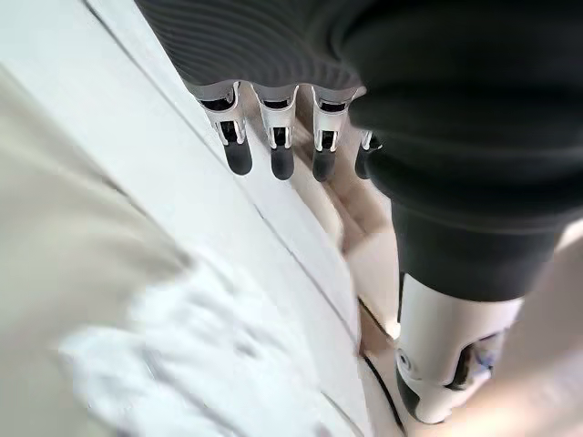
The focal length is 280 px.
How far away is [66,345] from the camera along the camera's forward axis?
20.2cm

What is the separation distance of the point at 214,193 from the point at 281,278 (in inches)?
8.00

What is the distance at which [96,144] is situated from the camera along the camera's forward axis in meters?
0.337

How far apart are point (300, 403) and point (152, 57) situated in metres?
0.742

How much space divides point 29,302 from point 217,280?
196 millimetres

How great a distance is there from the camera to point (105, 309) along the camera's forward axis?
238mm

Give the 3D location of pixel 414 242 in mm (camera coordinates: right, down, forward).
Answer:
(24, 2, 61)

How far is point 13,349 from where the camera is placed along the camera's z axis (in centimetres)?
17.7

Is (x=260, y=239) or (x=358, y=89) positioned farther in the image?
(x=260, y=239)

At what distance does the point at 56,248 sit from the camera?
231 mm

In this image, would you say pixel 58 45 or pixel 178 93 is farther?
pixel 178 93

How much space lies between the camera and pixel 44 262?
0.218 metres

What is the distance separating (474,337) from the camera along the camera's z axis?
0.063 m

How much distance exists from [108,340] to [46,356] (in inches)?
1.67

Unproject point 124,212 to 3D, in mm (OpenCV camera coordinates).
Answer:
(-196, -23, 312)

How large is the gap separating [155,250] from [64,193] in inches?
3.85

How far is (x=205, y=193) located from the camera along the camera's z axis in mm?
494

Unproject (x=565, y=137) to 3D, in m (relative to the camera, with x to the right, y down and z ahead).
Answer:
(0.040, -0.015, 0.043)

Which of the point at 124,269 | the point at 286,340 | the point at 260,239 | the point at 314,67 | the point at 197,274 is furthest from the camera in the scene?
the point at 260,239

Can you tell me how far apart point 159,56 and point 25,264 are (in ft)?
2.124

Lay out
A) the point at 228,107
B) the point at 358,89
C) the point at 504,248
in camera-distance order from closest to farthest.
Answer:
1. the point at 504,248
2. the point at 358,89
3. the point at 228,107

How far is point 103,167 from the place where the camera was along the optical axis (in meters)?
0.325

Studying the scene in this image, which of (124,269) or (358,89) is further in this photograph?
(124,269)
